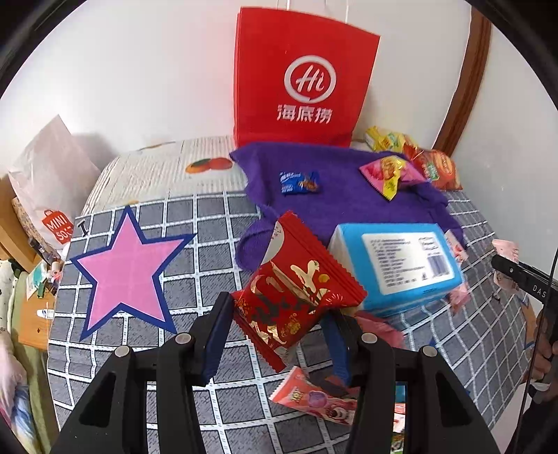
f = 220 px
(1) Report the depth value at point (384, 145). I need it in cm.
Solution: Approx. 40.9 centimeters
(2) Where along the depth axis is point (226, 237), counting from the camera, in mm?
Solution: Approx. 247 millimeters
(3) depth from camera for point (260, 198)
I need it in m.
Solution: Approx. 0.241 meters
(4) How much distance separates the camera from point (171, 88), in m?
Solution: Approx. 0.299 meters
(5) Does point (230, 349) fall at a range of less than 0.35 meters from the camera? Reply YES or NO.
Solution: YES
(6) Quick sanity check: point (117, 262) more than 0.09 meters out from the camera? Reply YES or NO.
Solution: YES
